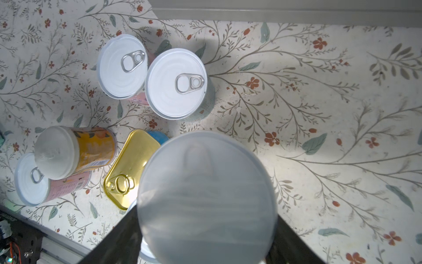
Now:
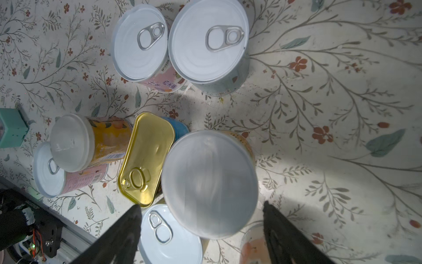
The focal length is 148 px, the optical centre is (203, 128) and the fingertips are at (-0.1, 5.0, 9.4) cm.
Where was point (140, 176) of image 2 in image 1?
[125, 183]
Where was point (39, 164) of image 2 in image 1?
[21, 174]
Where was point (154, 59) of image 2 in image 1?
[136, 81]
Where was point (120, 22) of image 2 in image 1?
[104, 47]
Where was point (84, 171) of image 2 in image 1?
[67, 179]
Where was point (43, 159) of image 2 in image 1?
[25, 169]
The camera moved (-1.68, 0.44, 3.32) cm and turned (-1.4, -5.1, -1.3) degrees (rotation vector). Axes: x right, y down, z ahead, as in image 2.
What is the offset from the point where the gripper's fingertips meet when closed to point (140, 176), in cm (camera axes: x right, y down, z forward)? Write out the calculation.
In image 1: (125, 183)
Lens distortion: small
With the camera's turn undone = (125, 183) rotated by (1.4, 5.1, 1.3) degrees = (141, 175)
Shift in x = 141 − 140 = 1 px, too small to triangulate
Depth ≈ 17.3 cm
Right of the camera ≈ -7.4 cm
Down from the camera ≈ 5.3 cm
Offset = (right, down, depth) − fingertips = (-7.4, 5.3, 17.3) − (-0.1, 5.0, 9.4) = (-7.3, 0.3, 7.9) cm
Between the fingers? no
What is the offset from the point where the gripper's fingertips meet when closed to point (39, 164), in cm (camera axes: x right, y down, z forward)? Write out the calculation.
In image 1: (21, 174)
Lens distortion: small
With the camera's turn undone = (21, 174) rotated by (1.4, 5.1, 1.3) degrees = (51, 162)
Shift in x = 51 − 39 = 12 px
Pixels from centre = 51 − 203 = -152 px
Depth = (focal length × move right − pixels from centre × move ahead) ÷ shift = (148 × (-1.68) − (-152) × 3.32) ÷ 12 = (-248.64 − (-504.64)) ÷ 12 = 256 ÷ 12 = 21.3 cm
Right of the camera ≈ -23.6 cm
Down from the camera ≈ 4.9 cm
Offset = (right, down, depth) − fingertips = (-23.6, 4.9, 21.3) − (-0.1, 5.0, 9.4) = (-23.5, -0.1, 11.9) cm
Between the fingers? no
